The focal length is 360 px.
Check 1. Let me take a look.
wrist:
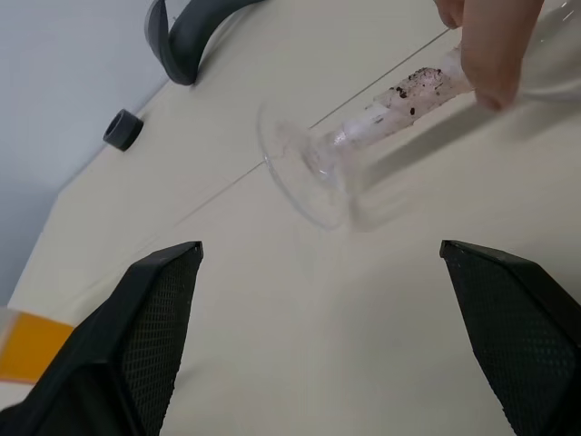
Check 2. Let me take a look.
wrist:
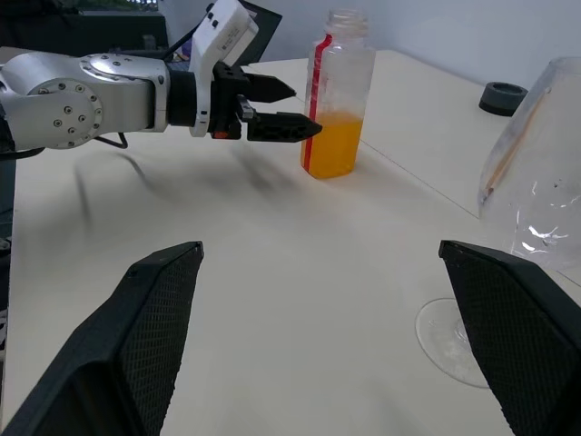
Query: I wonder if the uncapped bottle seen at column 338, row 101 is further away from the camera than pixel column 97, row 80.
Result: yep
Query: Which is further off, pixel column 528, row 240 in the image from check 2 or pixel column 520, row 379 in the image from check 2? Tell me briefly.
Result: Farther: pixel column 528, row 240 in the image from check 2
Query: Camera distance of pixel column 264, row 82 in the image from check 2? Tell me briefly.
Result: Around 36.2 cm.
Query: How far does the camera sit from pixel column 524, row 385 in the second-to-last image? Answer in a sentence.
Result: I'd estimate 6.8 cm.
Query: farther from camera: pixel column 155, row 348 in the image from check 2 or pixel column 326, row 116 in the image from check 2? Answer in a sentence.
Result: The farther one is pixel column 326, row 116 in the image from check 2.
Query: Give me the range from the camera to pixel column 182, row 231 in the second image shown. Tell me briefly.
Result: Looks like 30.6 cm.
